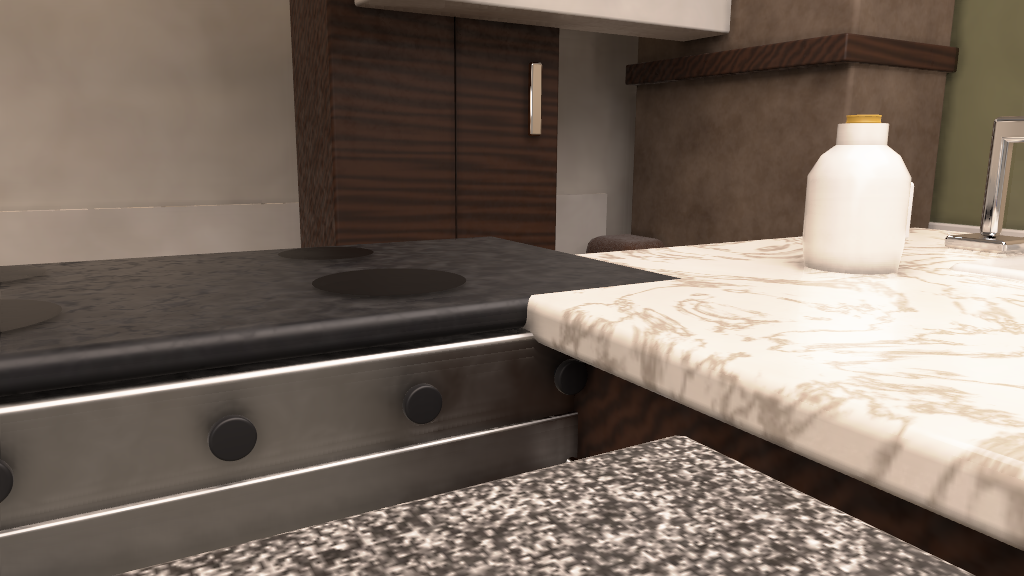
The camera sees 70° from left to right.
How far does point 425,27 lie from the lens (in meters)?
2.801

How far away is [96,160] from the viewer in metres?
2.931

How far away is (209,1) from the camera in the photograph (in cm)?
304.0

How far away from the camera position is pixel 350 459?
100.0 centimetres

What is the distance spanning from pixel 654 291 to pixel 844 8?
6.906 feet

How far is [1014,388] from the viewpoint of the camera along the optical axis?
2.368ft

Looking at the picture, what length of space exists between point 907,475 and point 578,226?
11.463ft

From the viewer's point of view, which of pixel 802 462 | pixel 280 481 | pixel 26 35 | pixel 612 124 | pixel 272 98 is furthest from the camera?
pixel 612 124

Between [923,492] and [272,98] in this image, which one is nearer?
[923,492]

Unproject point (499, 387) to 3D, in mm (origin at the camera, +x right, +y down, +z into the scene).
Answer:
(-19, 151, 1113)

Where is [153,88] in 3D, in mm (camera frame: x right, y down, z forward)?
(-1465, -815, 2990)

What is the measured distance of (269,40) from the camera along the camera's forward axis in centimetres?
318.2

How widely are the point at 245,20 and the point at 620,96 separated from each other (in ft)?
6.712

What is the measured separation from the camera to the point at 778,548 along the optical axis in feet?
1.835

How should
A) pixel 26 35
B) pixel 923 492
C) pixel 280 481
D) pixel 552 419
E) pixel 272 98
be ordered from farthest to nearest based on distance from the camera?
pixel 272 98 > pixel 26 35 > pixel 552 419 > pixel 280 481 > pixel 923 492

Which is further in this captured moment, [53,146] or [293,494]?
[53,146]

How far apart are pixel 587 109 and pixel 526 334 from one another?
315.7 cm

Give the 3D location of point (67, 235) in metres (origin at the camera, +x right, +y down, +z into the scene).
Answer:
(-1.735, -0.205, 2.855)

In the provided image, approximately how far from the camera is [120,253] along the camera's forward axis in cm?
295.8

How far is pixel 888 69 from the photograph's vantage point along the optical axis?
2.829m

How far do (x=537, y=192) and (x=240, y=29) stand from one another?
4.733 ft

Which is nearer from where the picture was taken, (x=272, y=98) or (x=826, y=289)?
(x=826, y=289)

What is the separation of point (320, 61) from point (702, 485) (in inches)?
97.68
